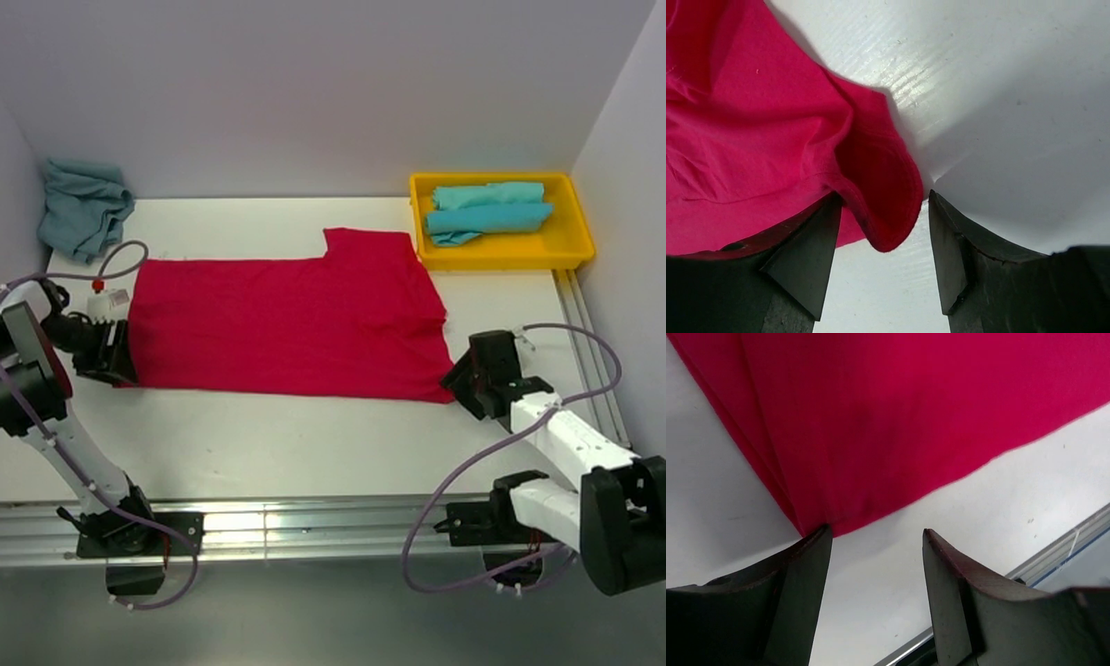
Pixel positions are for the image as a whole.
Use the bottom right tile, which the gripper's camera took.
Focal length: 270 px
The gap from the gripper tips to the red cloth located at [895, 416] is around 6.2 cm.
